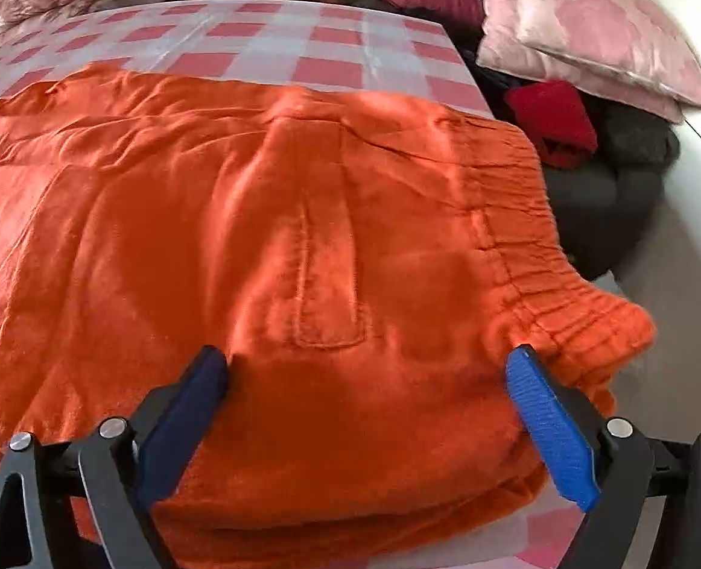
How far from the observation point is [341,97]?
0.197m

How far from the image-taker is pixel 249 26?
326mm

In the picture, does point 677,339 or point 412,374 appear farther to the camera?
point 677,339

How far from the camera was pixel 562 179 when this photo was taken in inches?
24.97

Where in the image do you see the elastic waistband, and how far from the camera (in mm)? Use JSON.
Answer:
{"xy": [525, 238], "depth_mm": 143}

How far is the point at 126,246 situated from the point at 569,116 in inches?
29.86

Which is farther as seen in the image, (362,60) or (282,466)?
(362,60)

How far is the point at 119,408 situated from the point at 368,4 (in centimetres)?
102.6

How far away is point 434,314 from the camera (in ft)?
0.407

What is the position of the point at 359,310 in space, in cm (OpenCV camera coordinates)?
(0.3, 0.9, 12.2)

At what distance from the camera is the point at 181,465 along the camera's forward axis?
7.8cm

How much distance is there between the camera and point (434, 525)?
100mm

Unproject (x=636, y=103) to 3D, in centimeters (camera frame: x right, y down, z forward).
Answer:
(63.2, -38.9, 57.1)

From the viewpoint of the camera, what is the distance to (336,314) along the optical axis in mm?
120

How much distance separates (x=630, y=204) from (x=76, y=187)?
0.907 meters

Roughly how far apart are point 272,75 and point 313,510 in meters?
0.281

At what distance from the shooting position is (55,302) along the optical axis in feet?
0.375

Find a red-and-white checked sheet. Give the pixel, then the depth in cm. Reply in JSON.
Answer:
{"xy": [308, 52], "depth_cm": 29.0}

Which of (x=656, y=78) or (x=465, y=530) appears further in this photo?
(x=656, y=78)
